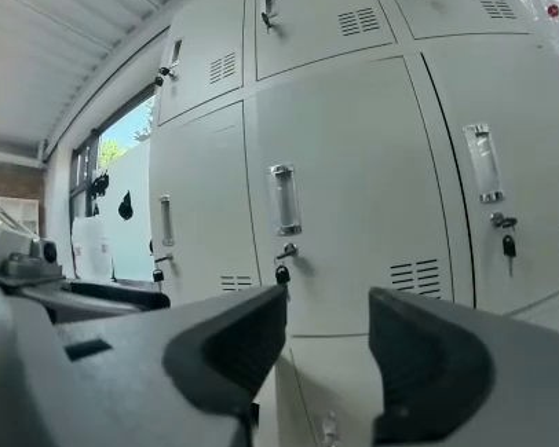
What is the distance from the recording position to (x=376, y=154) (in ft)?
0.847

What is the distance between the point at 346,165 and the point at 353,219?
79 mm

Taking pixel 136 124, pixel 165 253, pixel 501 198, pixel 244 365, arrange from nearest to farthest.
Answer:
pixel 244 365
pixel 501 198
pixel 165 253
pixel 136 124

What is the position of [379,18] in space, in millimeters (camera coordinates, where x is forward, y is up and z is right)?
(229, 359, 158)

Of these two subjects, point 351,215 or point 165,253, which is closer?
point 351,215

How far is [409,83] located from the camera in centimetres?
22.5

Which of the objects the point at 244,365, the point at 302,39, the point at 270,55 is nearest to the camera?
the point at 244,365

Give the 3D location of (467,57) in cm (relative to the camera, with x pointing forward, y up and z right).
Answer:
(17.5, 25.6, 28.4)

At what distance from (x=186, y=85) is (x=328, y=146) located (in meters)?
0.388

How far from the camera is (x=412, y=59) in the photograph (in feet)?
0.712

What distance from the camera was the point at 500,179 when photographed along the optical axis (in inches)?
7.07

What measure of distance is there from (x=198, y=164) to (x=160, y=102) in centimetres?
25.4

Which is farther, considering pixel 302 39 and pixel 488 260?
pixel 302 39

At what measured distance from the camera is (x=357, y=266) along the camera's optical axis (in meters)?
0.282

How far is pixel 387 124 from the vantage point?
247 millimetres

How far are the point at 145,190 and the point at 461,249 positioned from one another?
2.062 meters

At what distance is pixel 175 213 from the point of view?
1.442 feet

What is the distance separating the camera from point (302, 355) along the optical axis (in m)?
0.334

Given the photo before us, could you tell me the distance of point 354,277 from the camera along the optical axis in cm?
28.5

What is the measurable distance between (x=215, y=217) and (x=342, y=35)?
0.405 m

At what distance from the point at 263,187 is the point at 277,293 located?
0.840 ft

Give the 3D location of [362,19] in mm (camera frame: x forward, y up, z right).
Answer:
(243, 361, 131)

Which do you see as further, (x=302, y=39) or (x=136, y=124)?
(x=136, y=124)
